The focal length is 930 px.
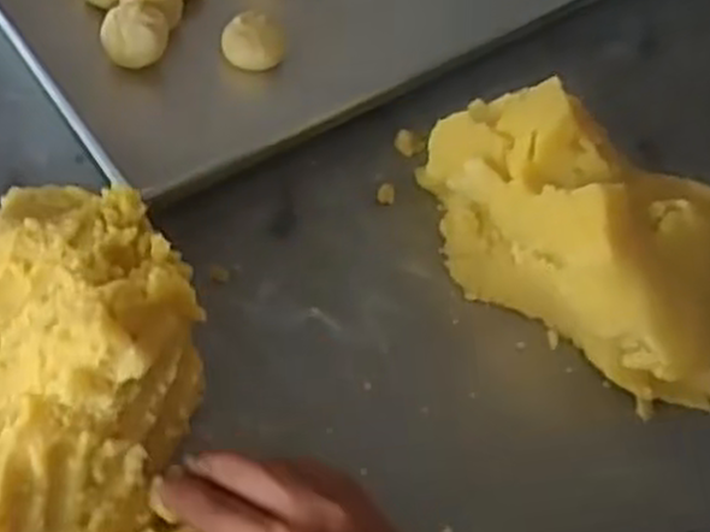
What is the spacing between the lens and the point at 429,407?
1.581ft

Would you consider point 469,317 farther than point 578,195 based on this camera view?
Yes

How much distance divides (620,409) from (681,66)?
0.26m

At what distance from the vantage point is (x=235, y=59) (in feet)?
1.87

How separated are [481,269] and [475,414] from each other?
8.4 cm

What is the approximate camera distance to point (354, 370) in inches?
19.20

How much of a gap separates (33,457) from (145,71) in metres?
0.28

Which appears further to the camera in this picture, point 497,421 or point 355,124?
point 355,124

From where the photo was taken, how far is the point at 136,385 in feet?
1.34

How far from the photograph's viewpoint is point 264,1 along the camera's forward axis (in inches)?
24.63

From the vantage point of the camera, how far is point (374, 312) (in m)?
0.51

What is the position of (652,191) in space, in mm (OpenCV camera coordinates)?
(145, -37, 476)

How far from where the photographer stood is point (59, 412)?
398mm

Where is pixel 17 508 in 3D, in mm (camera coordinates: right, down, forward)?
(-149, 107, 398)

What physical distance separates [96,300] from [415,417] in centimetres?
17.5

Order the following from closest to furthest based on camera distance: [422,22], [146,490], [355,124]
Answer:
1. [146,490]
2. [355,124]
3. [422,22]

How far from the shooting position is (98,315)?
1.274 feet

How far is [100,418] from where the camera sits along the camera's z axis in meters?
0.40

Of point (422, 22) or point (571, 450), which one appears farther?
point (422, 22)

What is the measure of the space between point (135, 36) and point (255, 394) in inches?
9.23

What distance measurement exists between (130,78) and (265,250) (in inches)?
5.98

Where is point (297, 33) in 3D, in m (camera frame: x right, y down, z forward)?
(-0.038, -0.156, 0.616)

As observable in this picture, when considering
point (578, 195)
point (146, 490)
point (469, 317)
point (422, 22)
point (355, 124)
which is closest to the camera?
point (146, 490)
